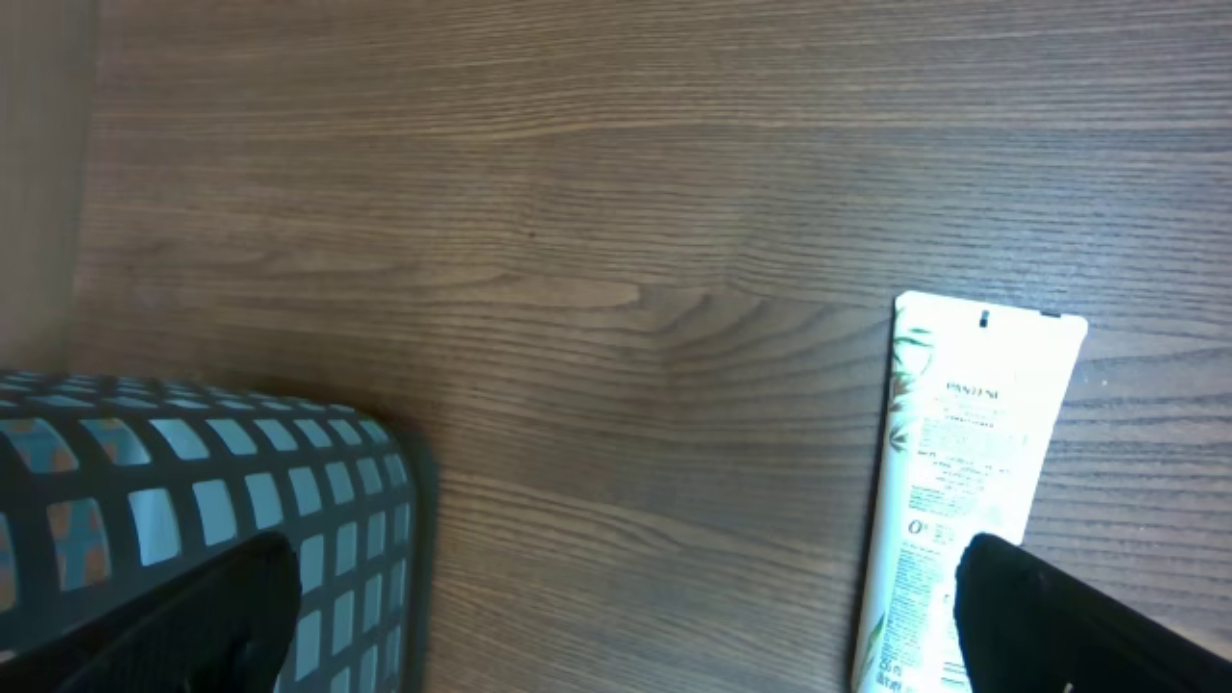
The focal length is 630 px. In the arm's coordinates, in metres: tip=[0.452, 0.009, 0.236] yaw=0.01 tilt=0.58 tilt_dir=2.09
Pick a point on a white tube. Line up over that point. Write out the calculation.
White tube: at (986, 355)
Where the gripper would land: (757, 434)
Error right in the picture ≈ 0.102 m
Error up in the picture ≈ 0.041 m
Picture right, in the arm's axes = (cos(yaw), sin(yaw)) = (cos(0.01), sin(0.01)) = (1.000, 0.010)
Picture up, in the arm's axes = (-sin(yaw), cos(yaw)) = (-0.010, 1.000)
Move = error right × picture right + error up × picture up = 0.102 × (1.000, 0.010) + 0.041 × (-0.010, 1.000) = (0.102, 0.042) m
New position = tip + move = (0.452, 0.009) + (0.102, 0.042) = (0.554, 0.051) m
Length of the move = √(0.102² + 0.042²) = 0.110 m
Lined up before the move (within 0.02 m)? 0.110 ≥ 0.02, so no
